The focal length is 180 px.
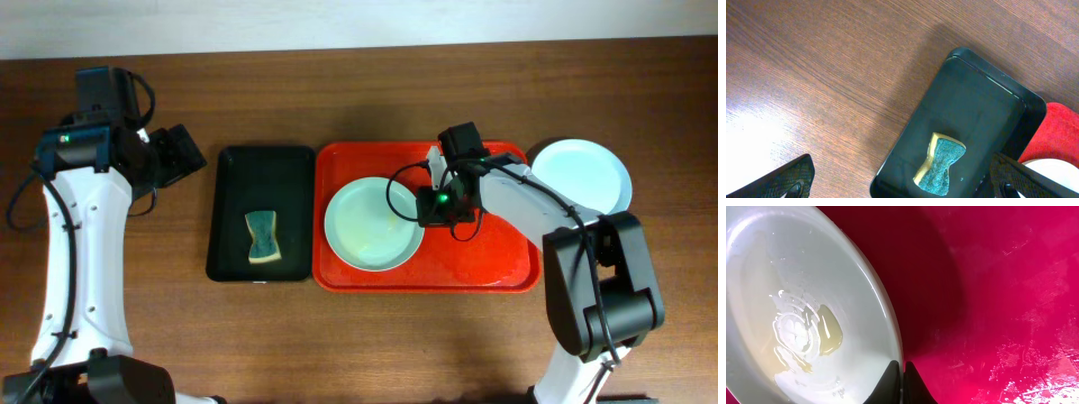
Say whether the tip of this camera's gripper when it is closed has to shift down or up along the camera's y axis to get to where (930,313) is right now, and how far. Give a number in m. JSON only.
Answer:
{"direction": "up", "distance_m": 0.030}

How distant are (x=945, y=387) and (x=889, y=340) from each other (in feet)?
0.14

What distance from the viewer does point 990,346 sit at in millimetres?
87

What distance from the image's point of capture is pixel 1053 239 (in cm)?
6.8

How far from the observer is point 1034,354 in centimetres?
8.1

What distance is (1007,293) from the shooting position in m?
0.08

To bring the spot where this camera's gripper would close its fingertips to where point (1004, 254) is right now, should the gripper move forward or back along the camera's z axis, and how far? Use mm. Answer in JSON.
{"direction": "back", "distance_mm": 20}

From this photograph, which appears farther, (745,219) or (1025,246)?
(745,219)

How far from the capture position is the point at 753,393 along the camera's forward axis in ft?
0.54

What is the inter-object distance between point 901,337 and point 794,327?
89mm

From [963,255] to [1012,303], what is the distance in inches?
1.21

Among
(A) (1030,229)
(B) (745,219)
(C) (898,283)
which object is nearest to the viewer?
(A) (1030,229)

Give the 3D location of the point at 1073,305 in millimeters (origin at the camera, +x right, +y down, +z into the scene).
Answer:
(69, 0, 71)

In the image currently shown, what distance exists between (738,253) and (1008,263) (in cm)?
18.1

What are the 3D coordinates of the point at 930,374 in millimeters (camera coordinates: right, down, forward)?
(17, 41, 104)

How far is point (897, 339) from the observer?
10.2cm

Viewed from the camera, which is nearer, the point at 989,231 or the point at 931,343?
the point at 989,231

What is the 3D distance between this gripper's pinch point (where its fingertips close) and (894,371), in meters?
0.02

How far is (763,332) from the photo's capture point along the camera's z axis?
0.15 meters

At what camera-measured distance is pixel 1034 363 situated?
3.23 inches

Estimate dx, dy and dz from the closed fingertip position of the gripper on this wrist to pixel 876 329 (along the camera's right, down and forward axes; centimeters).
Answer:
(-1.4, -1.9, 1.5)

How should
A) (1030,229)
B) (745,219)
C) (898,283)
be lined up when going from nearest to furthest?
(1030,229), (898,283), (745,219)

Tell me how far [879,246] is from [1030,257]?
0.07 metres

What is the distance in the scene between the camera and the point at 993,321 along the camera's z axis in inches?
3.30

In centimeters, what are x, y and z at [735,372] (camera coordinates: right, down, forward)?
(-15.4, 6.4, 16.5)

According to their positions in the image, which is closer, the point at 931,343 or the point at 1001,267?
the point at 1001,267

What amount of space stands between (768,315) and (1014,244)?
0.17 meters
